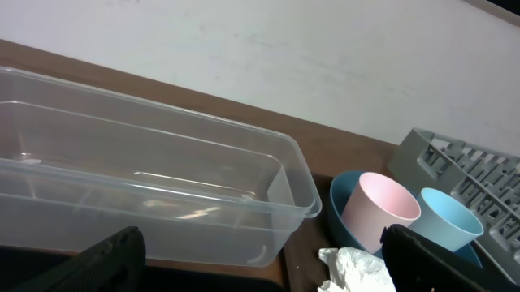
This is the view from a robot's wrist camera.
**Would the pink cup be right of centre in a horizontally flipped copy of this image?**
no

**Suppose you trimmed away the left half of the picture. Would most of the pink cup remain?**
yes

